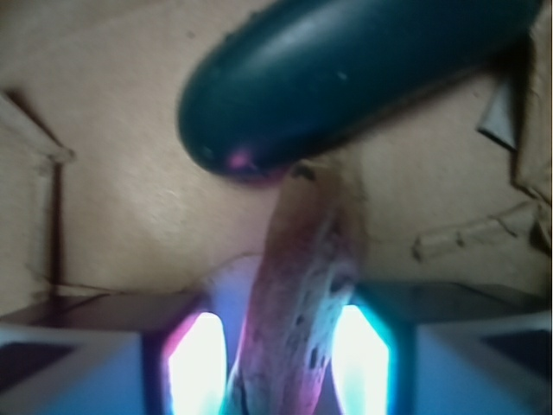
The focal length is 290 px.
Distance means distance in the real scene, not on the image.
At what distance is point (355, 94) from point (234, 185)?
0.030 metres

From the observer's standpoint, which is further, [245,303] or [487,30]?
[245,303]

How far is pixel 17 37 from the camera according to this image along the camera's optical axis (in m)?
0.062

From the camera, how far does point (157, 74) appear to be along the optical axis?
0.061m

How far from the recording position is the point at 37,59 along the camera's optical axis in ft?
0.204

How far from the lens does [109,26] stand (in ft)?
0.199

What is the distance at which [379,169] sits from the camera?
57 millimetres

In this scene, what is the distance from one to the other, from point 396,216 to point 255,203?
2.9cm

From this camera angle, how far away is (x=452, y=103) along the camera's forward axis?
0.181 feet

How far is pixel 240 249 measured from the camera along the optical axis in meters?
0.062

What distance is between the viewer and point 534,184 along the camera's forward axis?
53mm

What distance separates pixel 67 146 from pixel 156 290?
0.127 feet

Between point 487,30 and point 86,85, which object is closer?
point 487,30

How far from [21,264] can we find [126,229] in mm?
29

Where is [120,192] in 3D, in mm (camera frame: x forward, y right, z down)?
(62, -32, -4)

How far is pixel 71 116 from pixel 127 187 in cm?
2.1

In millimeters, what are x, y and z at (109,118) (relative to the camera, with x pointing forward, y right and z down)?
(62, -34, -21)

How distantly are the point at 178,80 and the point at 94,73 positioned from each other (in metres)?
0.020

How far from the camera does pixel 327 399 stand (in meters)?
0.063

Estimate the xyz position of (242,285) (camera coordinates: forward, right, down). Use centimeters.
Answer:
(6.3, -0.4, 1.6)
